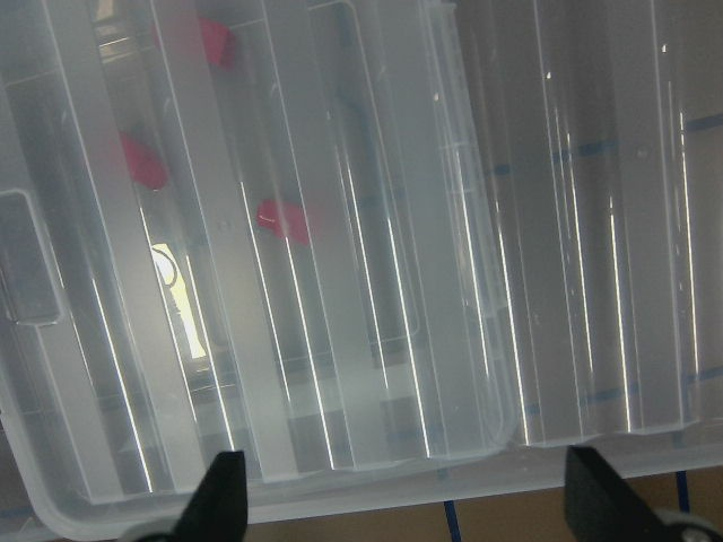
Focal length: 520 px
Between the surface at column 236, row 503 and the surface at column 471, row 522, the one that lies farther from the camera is the surface at column 471, row 522.
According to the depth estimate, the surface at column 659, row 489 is 0.53m from the camera.
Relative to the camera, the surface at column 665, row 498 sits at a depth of 0.53m.
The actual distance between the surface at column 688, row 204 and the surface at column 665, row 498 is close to 0.30m.
